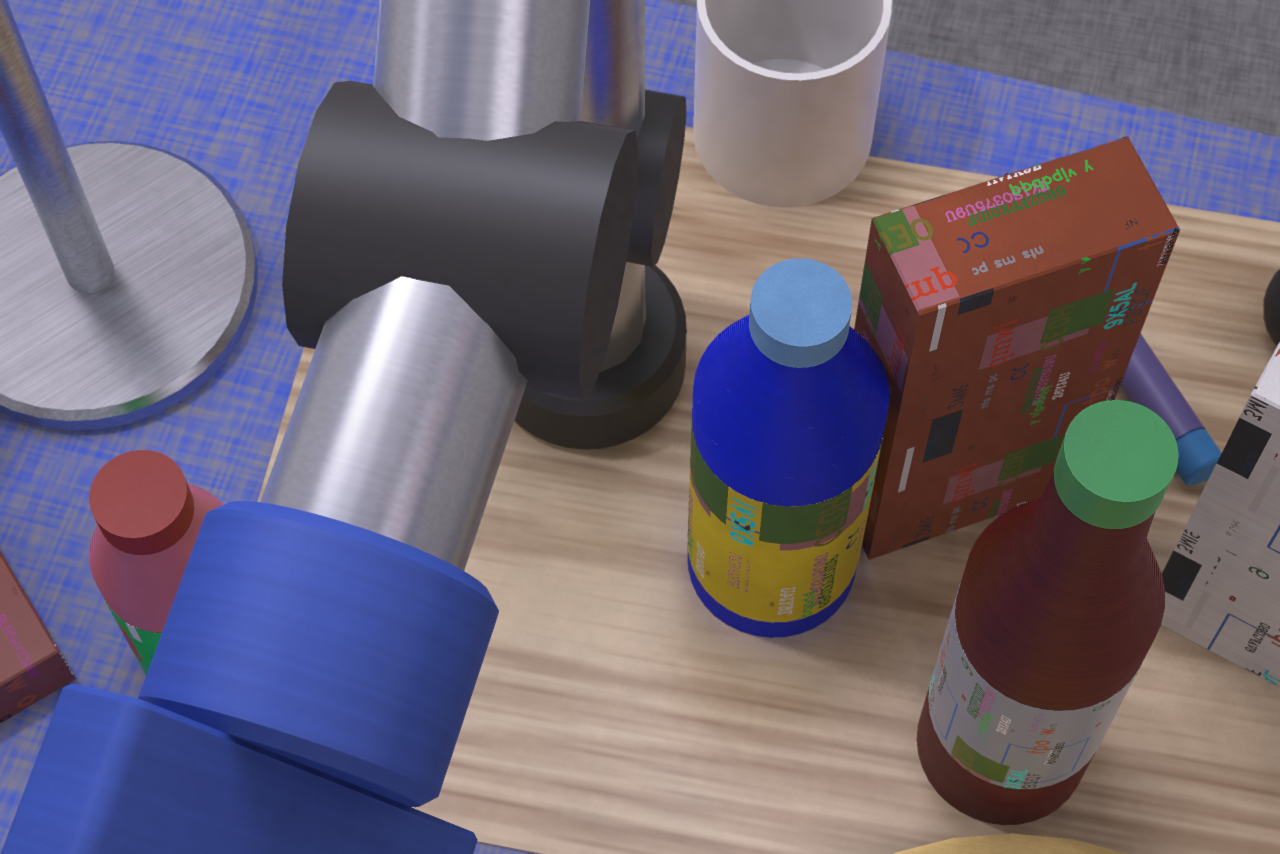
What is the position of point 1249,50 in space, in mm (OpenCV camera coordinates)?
(469, -290, 1765)

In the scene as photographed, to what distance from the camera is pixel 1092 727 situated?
71.6 centimetres

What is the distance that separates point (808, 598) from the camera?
2.622 ft

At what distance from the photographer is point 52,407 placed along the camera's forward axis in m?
0.857

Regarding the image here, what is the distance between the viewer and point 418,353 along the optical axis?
45.0cm

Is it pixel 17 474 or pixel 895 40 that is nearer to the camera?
pixel 17 474

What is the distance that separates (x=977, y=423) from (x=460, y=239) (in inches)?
13.76

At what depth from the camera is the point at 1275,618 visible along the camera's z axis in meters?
0.778

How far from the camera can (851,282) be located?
895mm

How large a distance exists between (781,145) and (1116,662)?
0.923 ft

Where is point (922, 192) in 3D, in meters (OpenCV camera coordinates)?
(0.113, -0.093, 0.913)

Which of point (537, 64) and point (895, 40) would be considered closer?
point (537, 64)

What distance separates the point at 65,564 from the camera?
0.843 m

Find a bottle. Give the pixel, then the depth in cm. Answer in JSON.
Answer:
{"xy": [784, 454], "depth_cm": 70.5}

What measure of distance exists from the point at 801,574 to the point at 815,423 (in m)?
0.094

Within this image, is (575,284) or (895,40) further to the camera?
(895,40)

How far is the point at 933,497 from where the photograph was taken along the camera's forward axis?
809 mm

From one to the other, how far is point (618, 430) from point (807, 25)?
19.1 centimetres
